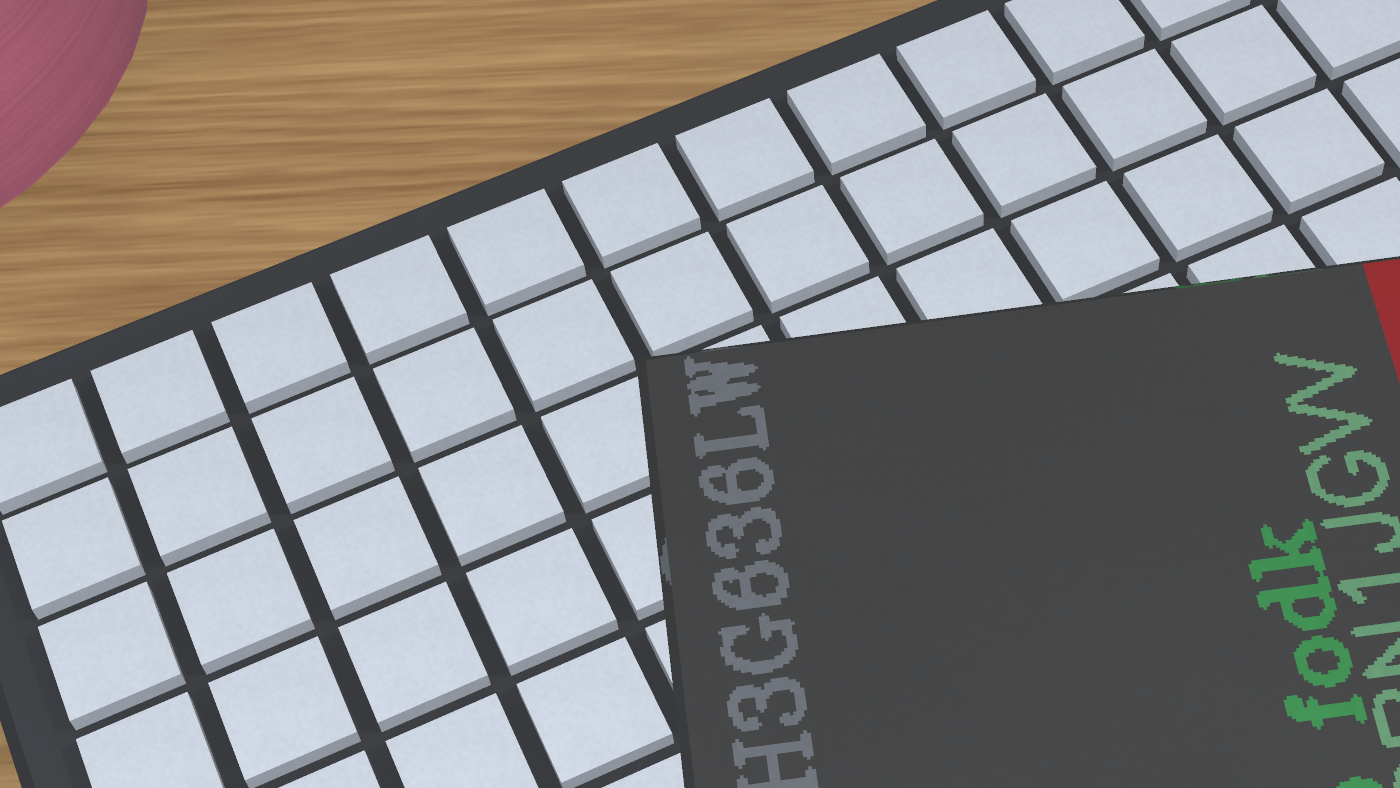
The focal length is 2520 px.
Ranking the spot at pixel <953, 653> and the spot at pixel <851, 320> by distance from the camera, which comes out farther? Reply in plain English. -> Of the two, the spot at pixel <953, 653> and the spot at pixel <851, 320>, the farther is the spot at pixel <851, 320>.
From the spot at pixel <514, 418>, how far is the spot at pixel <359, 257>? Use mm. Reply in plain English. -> The distance of the spot at pixel <514, 418> from the spot at pixel <359, 257> is about 40 millimeters.
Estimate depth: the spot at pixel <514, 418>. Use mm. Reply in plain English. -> From where the picture was taken, the spot at pixel <514, 418> is about 366 millimeters away.
